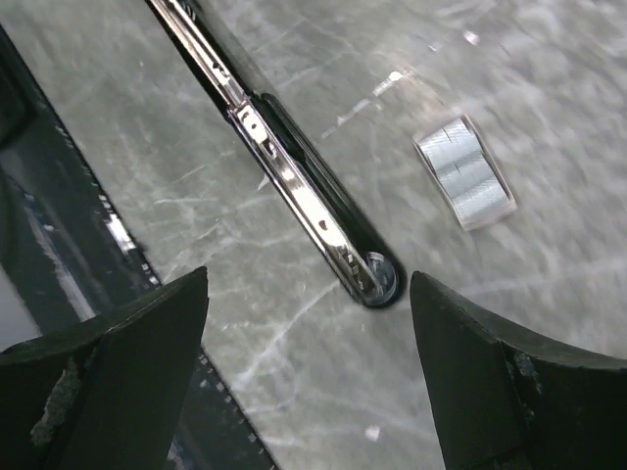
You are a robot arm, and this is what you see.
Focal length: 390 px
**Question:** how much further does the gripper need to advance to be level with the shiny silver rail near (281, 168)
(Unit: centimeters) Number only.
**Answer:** 9.1

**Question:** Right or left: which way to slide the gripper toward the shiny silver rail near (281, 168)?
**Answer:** left

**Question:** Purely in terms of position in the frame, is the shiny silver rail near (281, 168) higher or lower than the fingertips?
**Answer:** higher

